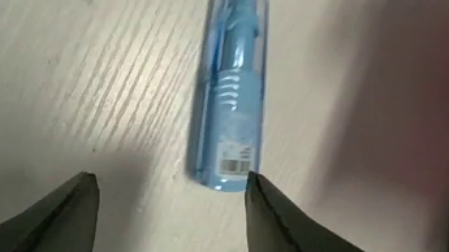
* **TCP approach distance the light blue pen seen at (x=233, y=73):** 6 centimeters.
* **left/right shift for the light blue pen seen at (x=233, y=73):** Right: 2 centimeters.
